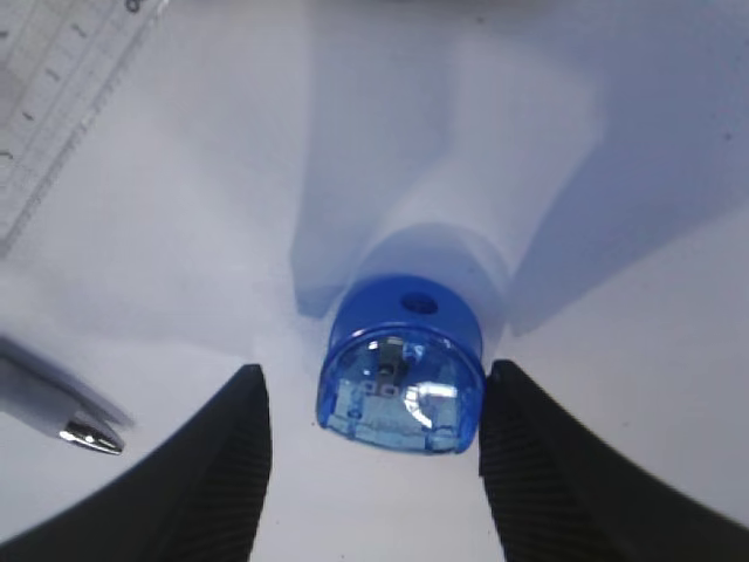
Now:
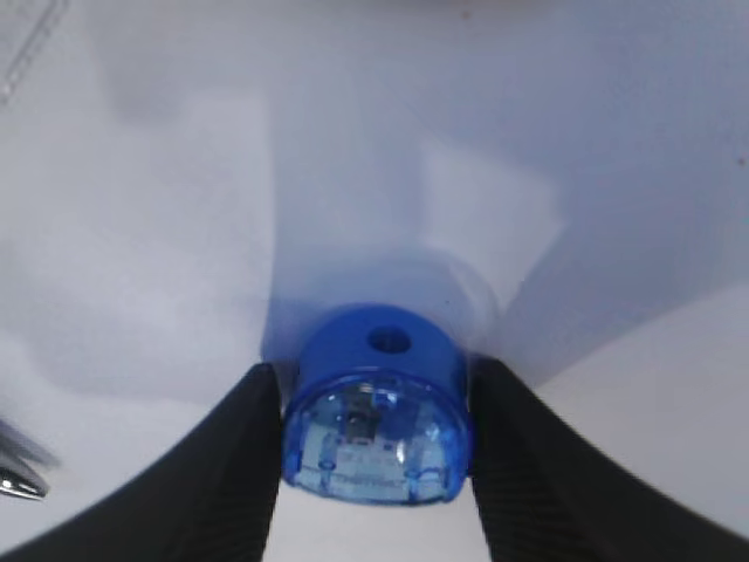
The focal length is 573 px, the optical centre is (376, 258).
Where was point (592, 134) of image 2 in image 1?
[582, 117]
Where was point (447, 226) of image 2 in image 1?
[462, 201]
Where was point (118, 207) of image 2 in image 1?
[187, 193]
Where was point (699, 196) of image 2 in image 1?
[679, 168]
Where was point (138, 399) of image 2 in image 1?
[201, 363]
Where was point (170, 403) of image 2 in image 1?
[228, 365]
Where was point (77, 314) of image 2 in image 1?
[152, 287]
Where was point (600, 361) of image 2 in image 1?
[603, 320]
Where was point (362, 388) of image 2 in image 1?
[393, 340]
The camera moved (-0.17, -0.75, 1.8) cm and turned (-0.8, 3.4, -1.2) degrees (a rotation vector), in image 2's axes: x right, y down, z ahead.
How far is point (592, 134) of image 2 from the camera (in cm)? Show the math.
Same point in image 1: (582, 117)
Lens distortion: small
Corrected for the turn = (582, 117) rotated by (0.8, -3.4, 1.2) degrees = (548, 115)
Shift in x = 548 - 592 = -44 px
Pixels from centre = 548 - 376 = 172 px
Depth = (focal length × move right - pixels from centre × move ahead) / shift = (573 × (-0.17) - 172 × 1.8) / (-44) = (-97.41 - 309.6) / (-44) = -407.01 / (-44) = 9.3 cm
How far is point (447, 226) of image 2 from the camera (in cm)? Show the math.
Same point in image 1: (462, 201)
Lens distortion: small
Corrected for the turn = (462, 201) rotated by (0.8, -3.4, 1.2) degrees = (429, 195)
Shift in y = 195 - 226 = -31 px
Pixels from centre = 195 - 258 = -63 px
Depth = (focal length × move down - pixels from centre × move ahead) / shift = (573 × (-0.75) - (-63) × 1.8) / (-31) = (-429.75 - (-113.4)) / (-31) = -316.35 / (-31) = 10.2 cm
